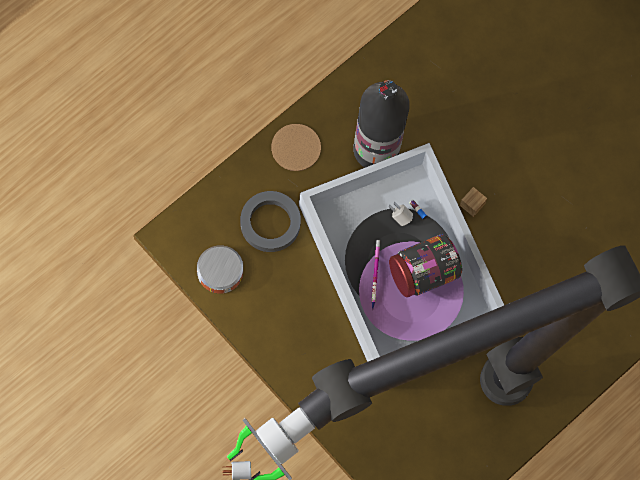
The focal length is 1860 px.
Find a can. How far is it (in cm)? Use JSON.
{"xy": [220, 269], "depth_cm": 341.2}
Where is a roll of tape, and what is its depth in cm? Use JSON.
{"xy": [277, 201], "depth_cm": 346.6}
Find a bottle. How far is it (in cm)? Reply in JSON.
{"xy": [380, 123], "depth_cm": 328.8}
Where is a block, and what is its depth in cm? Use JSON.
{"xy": [473, 201], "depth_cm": 346.9}
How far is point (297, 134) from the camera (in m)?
3.528
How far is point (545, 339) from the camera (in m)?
3.122
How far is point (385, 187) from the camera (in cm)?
350.4
